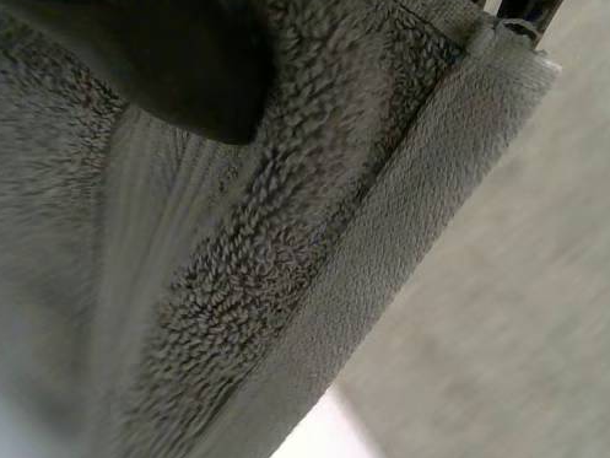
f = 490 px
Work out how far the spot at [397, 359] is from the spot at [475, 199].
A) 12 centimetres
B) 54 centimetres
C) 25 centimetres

C

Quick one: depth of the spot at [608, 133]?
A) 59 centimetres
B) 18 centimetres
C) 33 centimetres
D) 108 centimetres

A

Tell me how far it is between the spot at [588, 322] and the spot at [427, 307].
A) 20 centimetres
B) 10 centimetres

A

